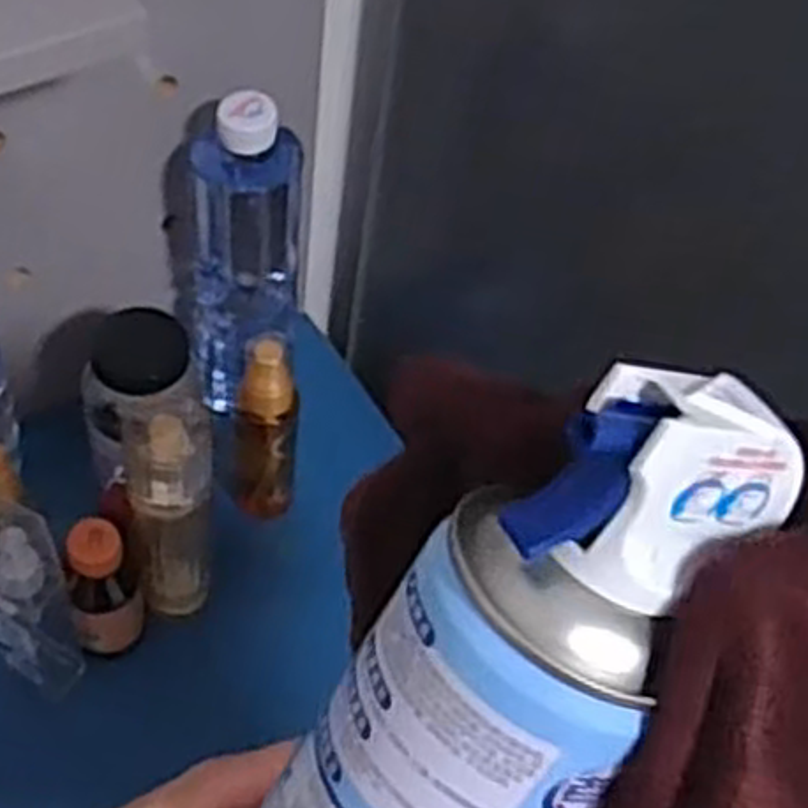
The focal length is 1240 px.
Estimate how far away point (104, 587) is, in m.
0.679
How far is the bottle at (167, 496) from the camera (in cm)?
67.4
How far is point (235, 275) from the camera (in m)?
0.704
